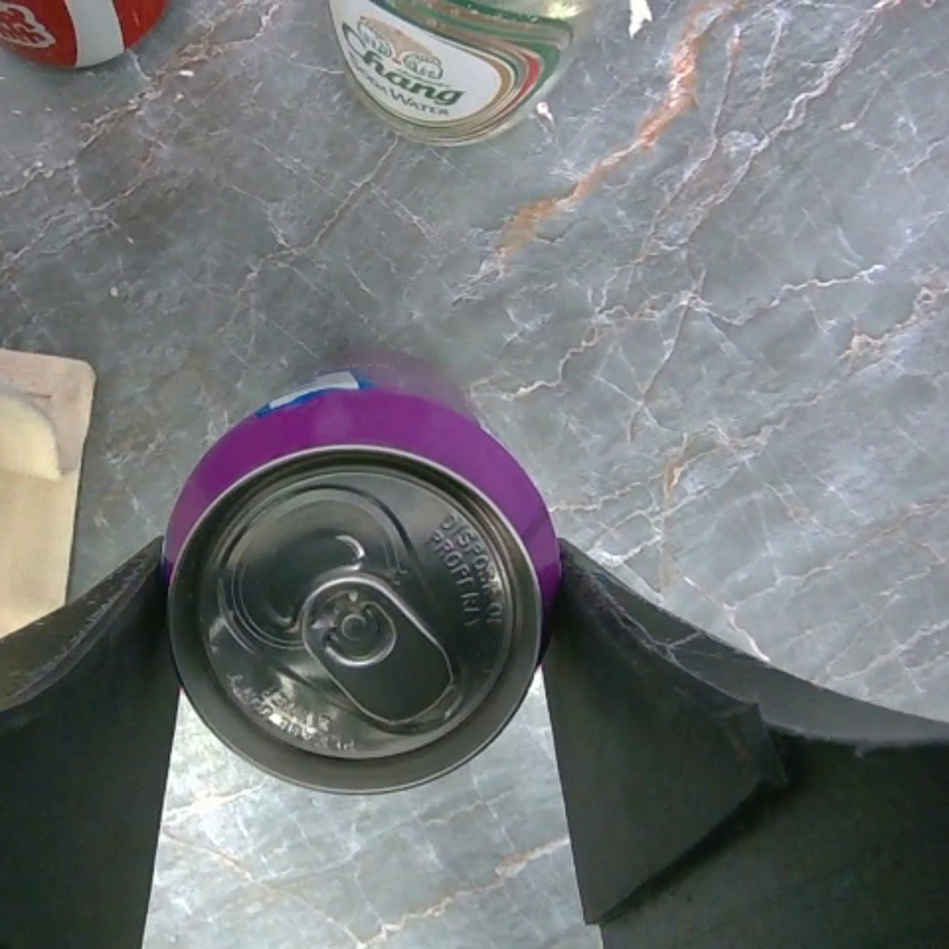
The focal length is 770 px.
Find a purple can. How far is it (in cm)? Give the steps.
Location: (364, 558)
Edges: (230, 432), (485, 744)
Size in the image = sqrt((485 - 230)**2 + (744 - 432)**2) = 403 px
True size ~ 6.0 cm
Depth = focal length * true size / size in the image = 770 * 6.0 / 403 = 11.5 cm
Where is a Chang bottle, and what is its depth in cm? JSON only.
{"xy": [451, 70], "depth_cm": 16.1}
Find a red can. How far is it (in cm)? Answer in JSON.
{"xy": [74, 34], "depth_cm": 19.8}
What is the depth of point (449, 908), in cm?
24.5
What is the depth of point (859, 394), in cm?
23.1
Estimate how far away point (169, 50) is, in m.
0.22
